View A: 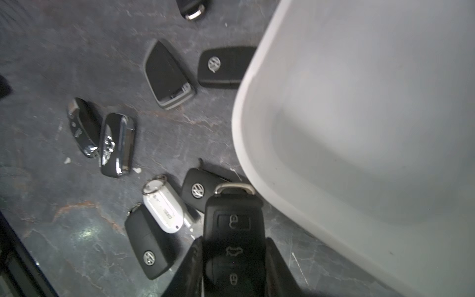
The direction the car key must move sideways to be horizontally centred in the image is right.
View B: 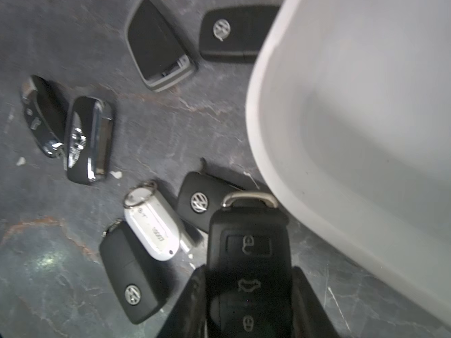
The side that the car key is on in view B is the left.
